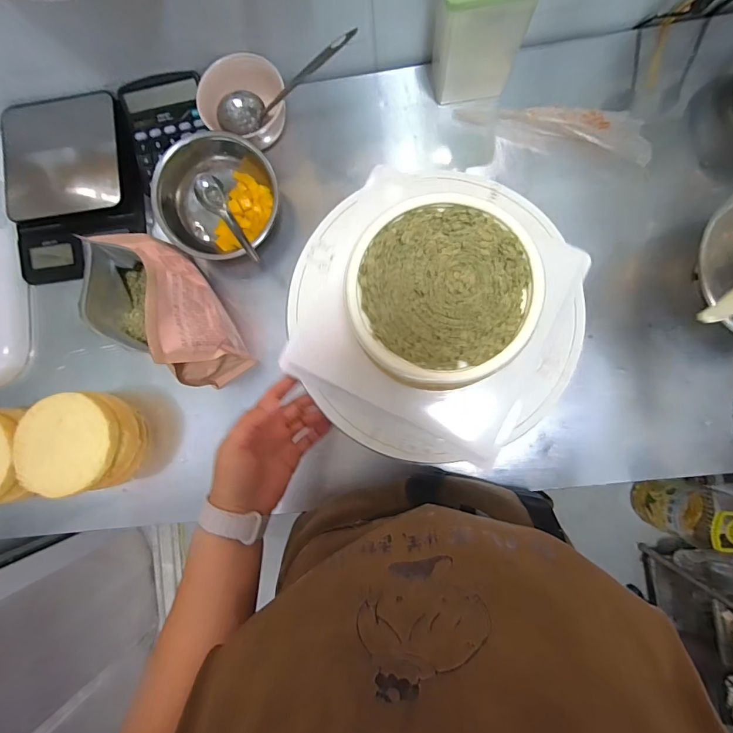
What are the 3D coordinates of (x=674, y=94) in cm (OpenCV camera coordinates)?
(48.9, -43.2, 65.5)

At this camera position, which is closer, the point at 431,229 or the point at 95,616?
the point at 431,229

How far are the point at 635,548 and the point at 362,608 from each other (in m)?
1.412

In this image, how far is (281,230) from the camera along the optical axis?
0.608 m

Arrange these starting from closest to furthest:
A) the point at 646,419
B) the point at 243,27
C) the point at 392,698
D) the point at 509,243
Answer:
the point at 392,698, the point at 509,243, the point at 243,27, the point at 646,419

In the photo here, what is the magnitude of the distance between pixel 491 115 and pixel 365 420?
458 mm

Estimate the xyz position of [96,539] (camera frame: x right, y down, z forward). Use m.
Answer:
(-0.744, 0.477, 1.136)

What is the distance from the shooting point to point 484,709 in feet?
0.558

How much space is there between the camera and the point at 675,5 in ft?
1.782

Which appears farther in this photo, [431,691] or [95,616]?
[95,616]

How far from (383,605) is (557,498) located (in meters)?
1.311

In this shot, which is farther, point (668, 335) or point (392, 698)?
point (668, 335)

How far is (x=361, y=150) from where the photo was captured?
66.1 centimetres

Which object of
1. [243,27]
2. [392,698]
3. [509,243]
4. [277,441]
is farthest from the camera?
[243,27]

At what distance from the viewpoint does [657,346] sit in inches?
21.23

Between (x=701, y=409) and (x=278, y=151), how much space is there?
688 millimetres

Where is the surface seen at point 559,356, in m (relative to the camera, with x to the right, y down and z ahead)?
(0.187, -0.010, 0.400)

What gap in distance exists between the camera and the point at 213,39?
1.686 ft

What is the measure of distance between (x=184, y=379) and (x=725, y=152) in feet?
2.644

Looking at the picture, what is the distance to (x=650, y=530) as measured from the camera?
1.275 m

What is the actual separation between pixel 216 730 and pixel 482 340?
0.273m

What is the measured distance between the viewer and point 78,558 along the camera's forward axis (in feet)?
3.562

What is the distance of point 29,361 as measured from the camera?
61.1 centimetres
